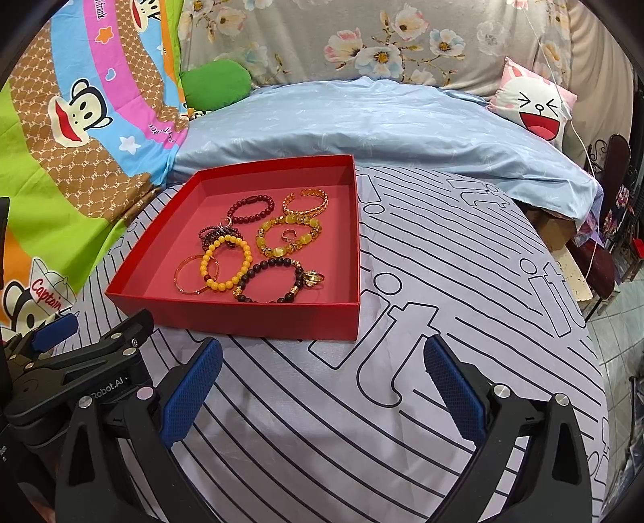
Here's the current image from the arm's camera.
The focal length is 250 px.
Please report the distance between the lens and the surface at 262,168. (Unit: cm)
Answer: I'd estimate 33.0 cm.
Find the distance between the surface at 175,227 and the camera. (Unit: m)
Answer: The surface at 175,227 sits about 0.291 m away.
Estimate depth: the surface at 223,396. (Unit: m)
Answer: About 0.163 m.
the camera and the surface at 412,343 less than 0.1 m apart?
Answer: no
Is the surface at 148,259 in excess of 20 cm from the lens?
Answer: yes
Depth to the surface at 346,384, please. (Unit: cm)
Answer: I'd estimate 16.5 cm.
